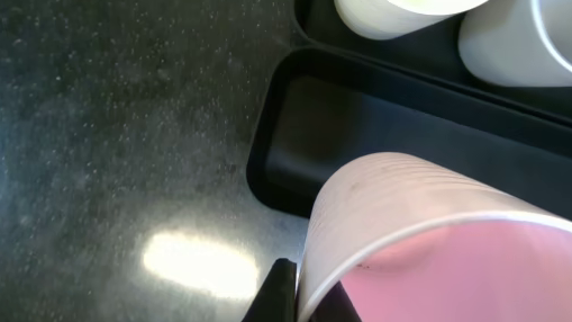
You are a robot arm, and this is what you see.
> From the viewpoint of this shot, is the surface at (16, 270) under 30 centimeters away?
Yes
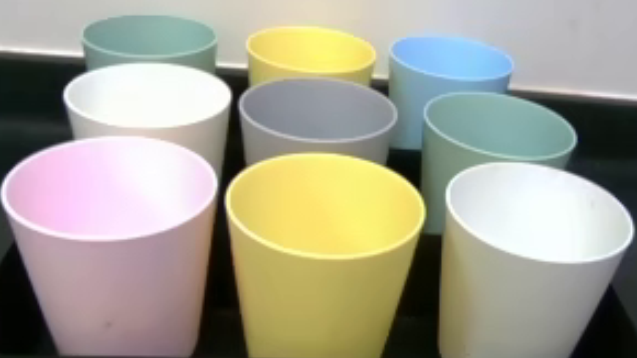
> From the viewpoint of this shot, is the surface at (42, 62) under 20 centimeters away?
No
